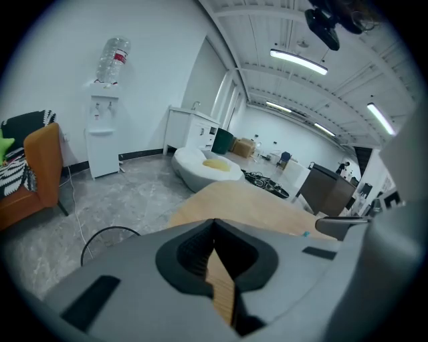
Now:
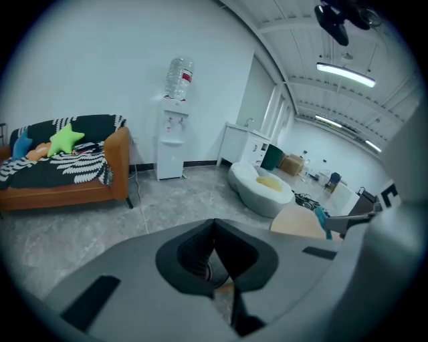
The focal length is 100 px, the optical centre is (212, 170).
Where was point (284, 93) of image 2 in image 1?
[236, 79]
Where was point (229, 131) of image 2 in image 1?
[173, 116]
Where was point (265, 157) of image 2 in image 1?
[215, 141]
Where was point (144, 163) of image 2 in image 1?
[78, 162]
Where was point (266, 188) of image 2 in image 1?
[211, 169]
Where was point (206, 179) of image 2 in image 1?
[149, 169]
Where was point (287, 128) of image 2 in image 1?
[239, 114]
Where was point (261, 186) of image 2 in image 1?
[207, 169]
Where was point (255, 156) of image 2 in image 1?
[204, 140]
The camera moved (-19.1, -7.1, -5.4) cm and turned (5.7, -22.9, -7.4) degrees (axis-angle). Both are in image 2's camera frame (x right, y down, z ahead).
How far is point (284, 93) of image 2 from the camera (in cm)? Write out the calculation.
Same point in image 1: (236, 79)
Lens distortion: too large to triangulate
Estimated depth ≈ 249.5 cm
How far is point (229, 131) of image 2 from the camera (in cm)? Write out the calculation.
Same point in image 1: (173, 116)
Lens distortion: too large to triangulate
Estimated depth ≈ 158.2 cm
